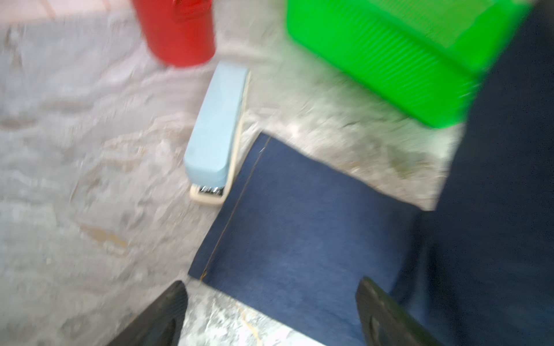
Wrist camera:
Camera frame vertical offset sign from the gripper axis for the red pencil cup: up
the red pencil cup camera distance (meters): 0.203
